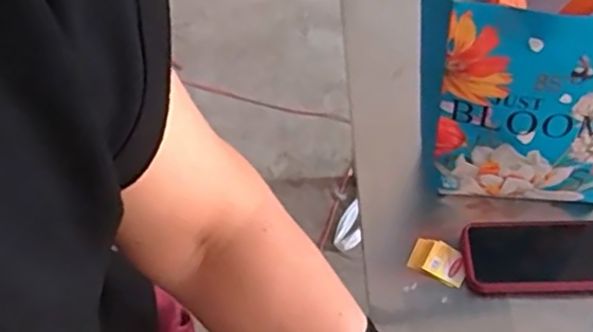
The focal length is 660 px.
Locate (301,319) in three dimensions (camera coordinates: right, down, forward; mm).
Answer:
(3, 89, 375)

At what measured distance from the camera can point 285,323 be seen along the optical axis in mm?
375

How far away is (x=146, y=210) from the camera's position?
33.2 centimetres

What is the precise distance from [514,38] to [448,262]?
0.240 meters

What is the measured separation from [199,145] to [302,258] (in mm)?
96

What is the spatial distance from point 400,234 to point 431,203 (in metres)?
0.059

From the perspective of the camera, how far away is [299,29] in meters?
1.731

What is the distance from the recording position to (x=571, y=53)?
581mm

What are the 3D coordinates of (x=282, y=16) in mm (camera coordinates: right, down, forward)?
(-32, -389, 1765)

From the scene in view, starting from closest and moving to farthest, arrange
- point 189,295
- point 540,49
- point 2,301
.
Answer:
point 2,301 < point 189,295 < point 540,49

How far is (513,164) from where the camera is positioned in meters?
0.687

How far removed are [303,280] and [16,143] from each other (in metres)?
0.194

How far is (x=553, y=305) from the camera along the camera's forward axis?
760 millimetres

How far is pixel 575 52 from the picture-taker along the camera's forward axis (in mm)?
578

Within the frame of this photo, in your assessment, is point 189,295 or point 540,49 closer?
point 189,295

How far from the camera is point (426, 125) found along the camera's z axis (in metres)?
0.733

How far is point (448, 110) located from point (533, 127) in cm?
8.7

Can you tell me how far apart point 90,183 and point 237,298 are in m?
0.145

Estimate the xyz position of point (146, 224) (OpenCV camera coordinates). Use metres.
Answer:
(-0.075, 0.030, 0.344)

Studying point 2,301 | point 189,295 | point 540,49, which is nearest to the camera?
point 2,301

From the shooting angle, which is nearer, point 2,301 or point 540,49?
point 2,301

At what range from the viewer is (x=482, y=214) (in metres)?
0.749
